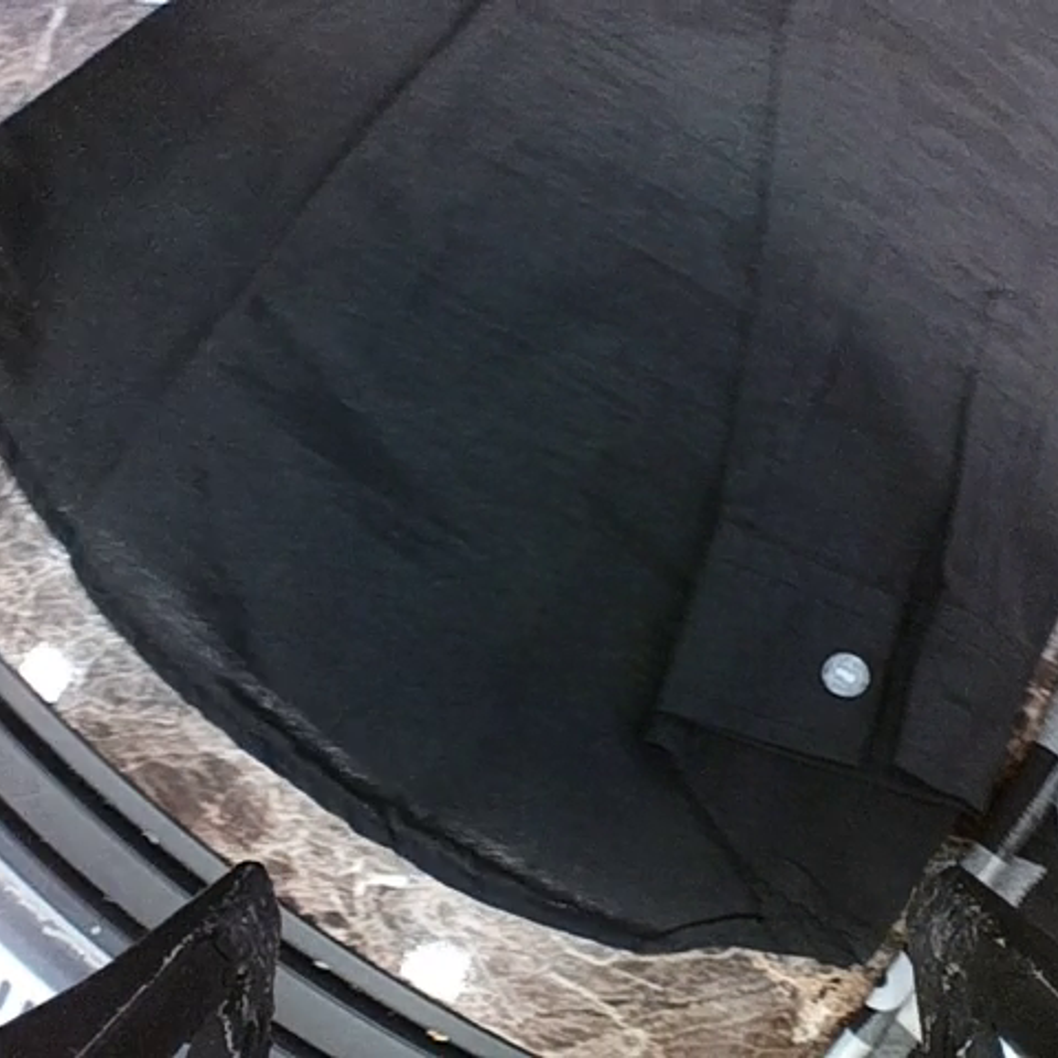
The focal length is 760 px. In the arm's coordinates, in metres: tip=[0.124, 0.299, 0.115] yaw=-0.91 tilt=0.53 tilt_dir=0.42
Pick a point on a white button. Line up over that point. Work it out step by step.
White button: pixel (845, 671)
Going straight down, the gripper lands at: (544, 758)
Offset right in the image ≈ 0.081 m
Offset up in the image ≈ 0.021 m
Image right, in the arm's axes = (cos(yaw), sin(yaw)) = (cos(-0.91), sin(-0.91)) = (0.614, -0.790)
Image up, in the arm's axes = (-sin(yaw), cos(yaw)) = (0.790, 0.614)
Move = offset right × image right + offset up × image up = 0.081 × (0.614, -0.790) + 0.021 × (0.790, 0.614) = (0.066, -0.051) m
Target = tip + move = (0.124, 0.299) + (0.066, -0.051) = (0.190, 0.248) m
Length of the move = √(0.066² + (-0.051)²) = 0.083 m
Already lined up (within 0.02 m)? 0.083 ≥ 0.02, so no
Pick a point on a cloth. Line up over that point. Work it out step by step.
Cloth: pixel (497, 384)
Going straight down, the gripper lands at: (544, 758)
Offset right in the image ≈ -0.012 m
Offset up in the image ≈ 0.097 m
Image right, in the arm's axes = (cos(yaw), sin(yaw)) = (cos(-0.91), sin(-0.91)) = (0.614, -0.790)
Image up, in the arm's axes = (-sin(yaw), cos(yaw)) = (0.790, 0.614)
Move = offset right × image right + offset up × image up = -0.012 × (0.614, -0.790) + 0.097 × (0.790, 0.614) = (0.069, 0.069) m
Target = tip + move = (0.124, 0.299) + (0.069, 0.069) = (0.193, 0.368) m
Length of the move = √(0.069² + 0.069²) = 0.098 m
Already lined up (within 0.02 m)? 0.098 ≥ 0.02, so no
